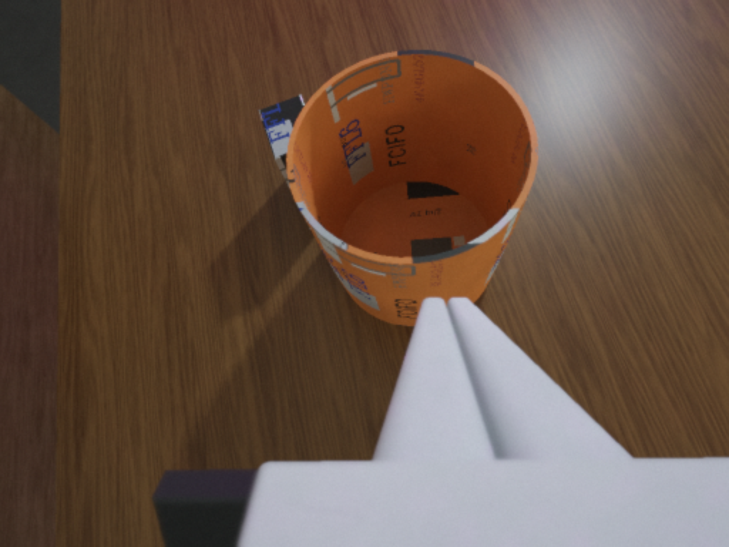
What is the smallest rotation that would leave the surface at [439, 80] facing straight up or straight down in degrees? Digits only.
90

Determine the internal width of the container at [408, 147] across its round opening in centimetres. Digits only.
10.0

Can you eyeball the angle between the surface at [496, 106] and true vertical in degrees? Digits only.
0

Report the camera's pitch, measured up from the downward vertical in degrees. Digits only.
21

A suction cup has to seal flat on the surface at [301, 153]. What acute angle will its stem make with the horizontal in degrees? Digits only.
1

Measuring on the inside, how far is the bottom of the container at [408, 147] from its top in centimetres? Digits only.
10.8

